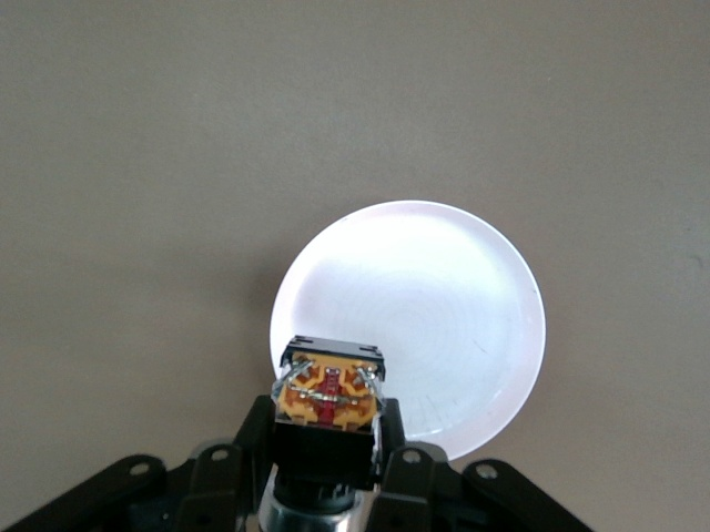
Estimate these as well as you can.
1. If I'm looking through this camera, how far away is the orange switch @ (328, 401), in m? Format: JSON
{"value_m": 0.143}
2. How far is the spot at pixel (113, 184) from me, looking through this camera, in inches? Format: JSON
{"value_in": 11.3}
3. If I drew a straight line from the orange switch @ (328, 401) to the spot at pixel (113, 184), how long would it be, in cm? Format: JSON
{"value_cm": 23.3}
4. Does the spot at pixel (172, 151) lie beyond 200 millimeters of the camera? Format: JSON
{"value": true}
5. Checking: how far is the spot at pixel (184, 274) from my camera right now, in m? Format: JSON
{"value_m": 0.296}
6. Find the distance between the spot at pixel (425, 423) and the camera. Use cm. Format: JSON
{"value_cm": 30.9}
